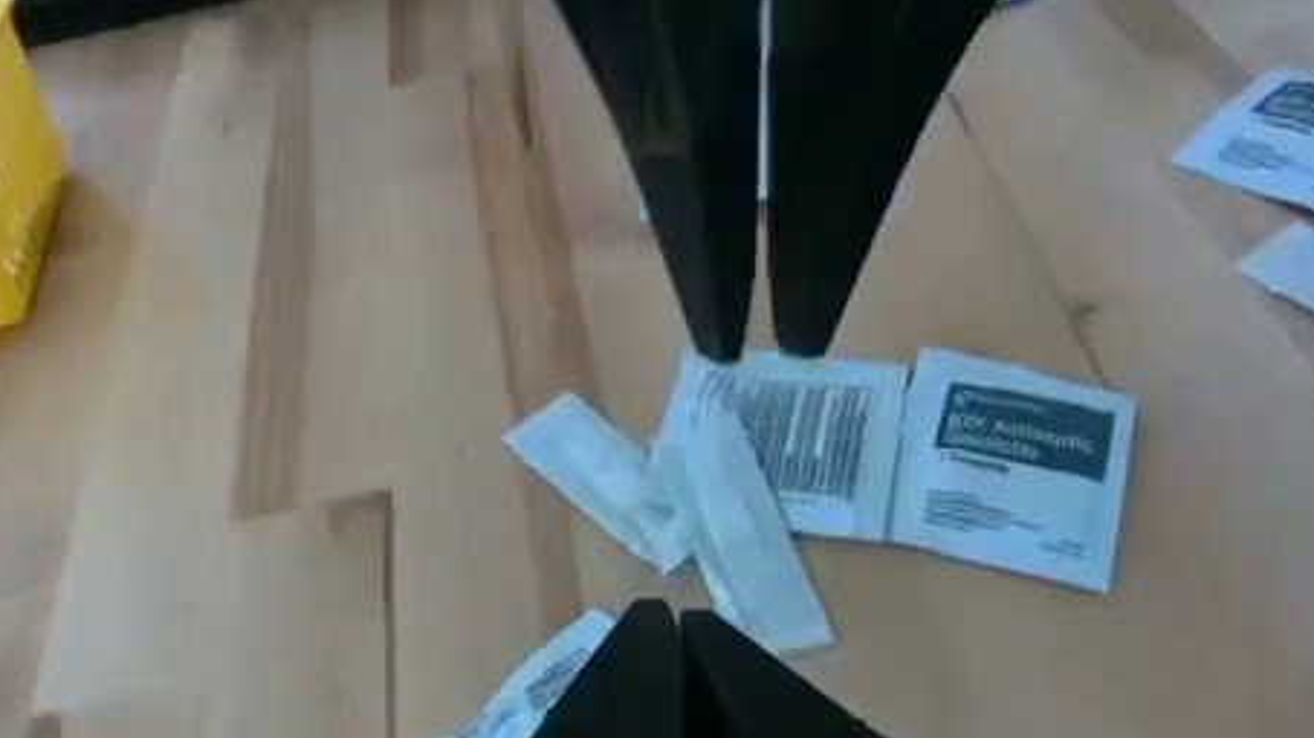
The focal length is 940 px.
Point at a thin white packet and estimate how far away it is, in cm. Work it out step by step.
Location: (1014, 435)
Edge pixels: (905, 445), (1125, 493)
Size in the image = √((1125 - 905)² + (493 - 445)²) = 225 px
Real size ≈ 4.7 cm
Distance from the camera = focal length · real size / size in the image = 940 · 4.7 / 225 = 19.6 cm
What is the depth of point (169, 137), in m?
0.345
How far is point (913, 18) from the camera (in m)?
0.138
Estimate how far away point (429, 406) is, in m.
0.249
